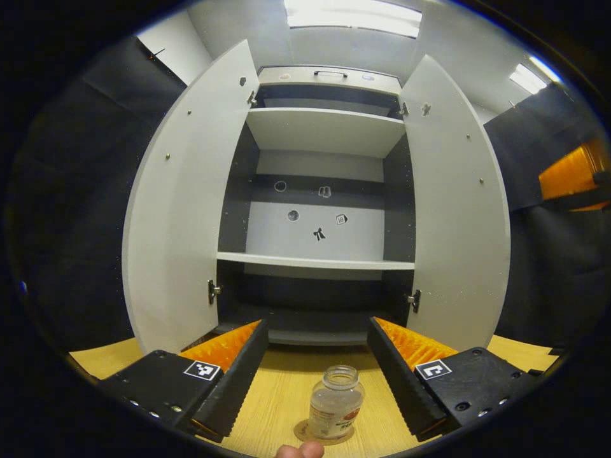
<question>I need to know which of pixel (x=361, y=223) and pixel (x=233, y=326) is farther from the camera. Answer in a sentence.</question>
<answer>Pixel (x=361, y=223) is further away.</answer>
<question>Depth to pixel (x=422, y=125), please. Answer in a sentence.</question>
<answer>The depth is 0.362 metres.</answer>
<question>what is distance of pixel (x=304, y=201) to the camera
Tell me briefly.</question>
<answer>Looks like 0.670 metres.</answer>
